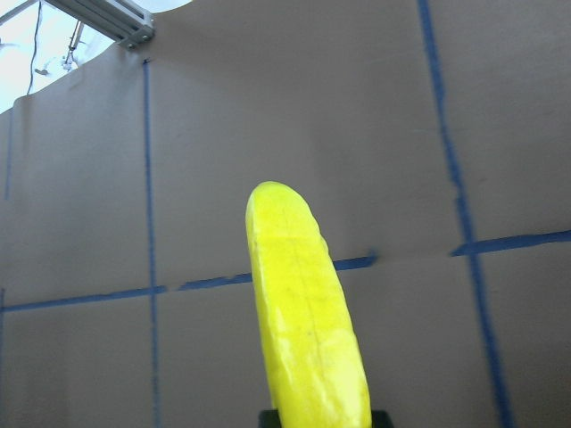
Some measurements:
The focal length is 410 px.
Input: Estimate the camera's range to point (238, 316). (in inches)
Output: 18.8 inches
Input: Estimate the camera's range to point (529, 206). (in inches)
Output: 13.0 inches
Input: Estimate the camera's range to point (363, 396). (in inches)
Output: 4.6 inches
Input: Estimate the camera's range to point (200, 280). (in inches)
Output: 20.5 inches
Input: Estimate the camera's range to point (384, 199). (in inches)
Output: 15.7 inches
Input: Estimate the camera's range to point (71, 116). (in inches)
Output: 29.6 inches
